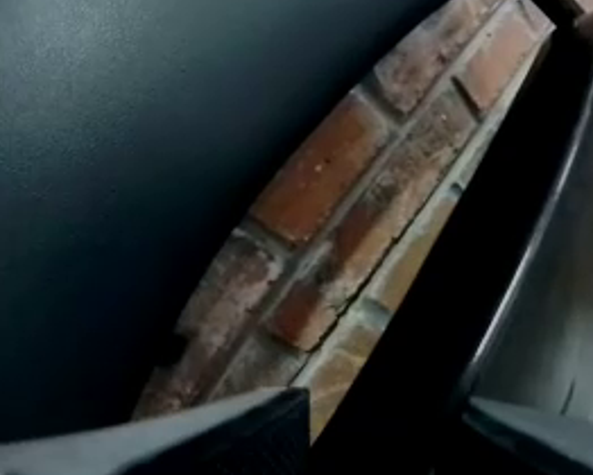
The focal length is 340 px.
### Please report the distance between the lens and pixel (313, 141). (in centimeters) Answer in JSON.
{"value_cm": 22.1}

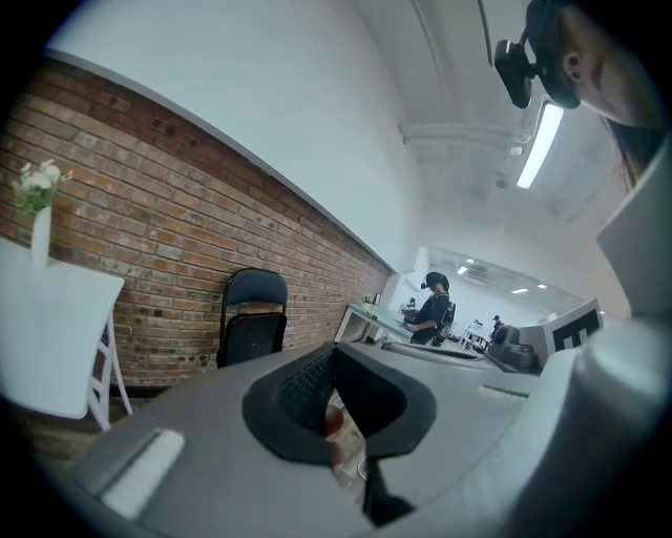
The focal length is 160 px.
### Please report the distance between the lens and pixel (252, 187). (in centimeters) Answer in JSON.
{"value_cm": 69.1}

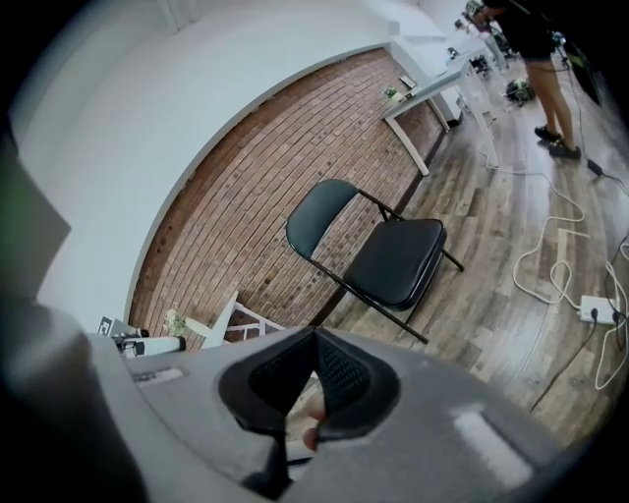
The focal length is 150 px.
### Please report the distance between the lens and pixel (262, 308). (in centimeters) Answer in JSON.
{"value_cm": 105.8}

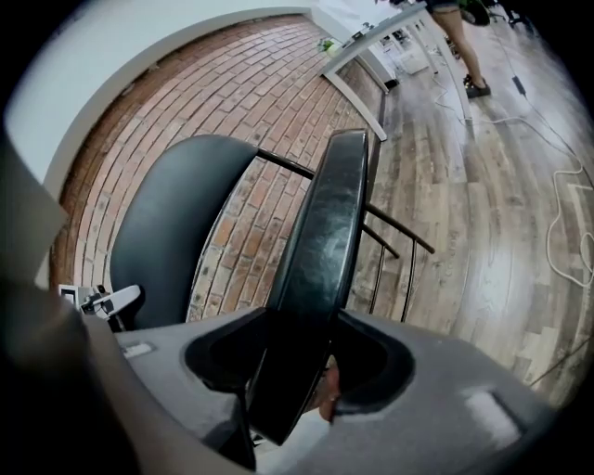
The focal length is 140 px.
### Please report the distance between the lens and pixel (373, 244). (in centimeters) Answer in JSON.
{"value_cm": 77.0}

